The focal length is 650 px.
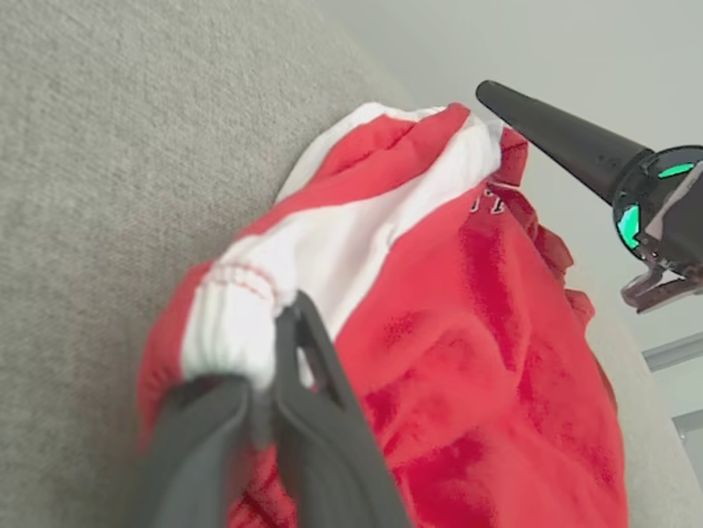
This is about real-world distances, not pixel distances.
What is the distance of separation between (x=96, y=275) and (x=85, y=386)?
0.02 m

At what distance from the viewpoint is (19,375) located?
0.11 metres

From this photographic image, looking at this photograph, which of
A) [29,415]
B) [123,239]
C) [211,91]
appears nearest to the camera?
[29,415]

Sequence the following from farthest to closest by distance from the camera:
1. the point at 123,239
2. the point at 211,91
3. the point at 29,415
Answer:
1. the point at 211,91
2. the point at 123,239
3. the point at 29,415

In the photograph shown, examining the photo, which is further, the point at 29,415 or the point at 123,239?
the point at 123,239

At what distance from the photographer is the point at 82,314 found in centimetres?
12.0

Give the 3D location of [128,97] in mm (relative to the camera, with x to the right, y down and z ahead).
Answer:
(-55, -41, 156)

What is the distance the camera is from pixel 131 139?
0.494 feet

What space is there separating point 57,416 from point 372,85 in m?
0.24

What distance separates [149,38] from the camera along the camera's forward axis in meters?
0.17

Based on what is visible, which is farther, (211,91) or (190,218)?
(211,91)

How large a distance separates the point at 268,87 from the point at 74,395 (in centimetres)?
13.6

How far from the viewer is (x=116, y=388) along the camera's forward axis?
0.394 ft

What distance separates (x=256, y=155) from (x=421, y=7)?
54.8cm

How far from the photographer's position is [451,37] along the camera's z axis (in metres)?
0.71

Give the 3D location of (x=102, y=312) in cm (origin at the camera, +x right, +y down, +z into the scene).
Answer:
(-4.9, 0.9, 12.4)

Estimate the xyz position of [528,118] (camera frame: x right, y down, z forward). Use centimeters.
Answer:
(7.7, -6.4, 29.3)

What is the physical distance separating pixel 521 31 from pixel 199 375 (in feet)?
2.34

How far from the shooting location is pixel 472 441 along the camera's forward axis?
0.17 meters

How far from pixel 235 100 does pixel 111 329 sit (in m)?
0.10

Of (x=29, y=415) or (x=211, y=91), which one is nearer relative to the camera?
(x=29, y=415)

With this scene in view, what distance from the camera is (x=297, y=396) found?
0.08m

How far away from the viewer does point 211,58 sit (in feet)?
0.64
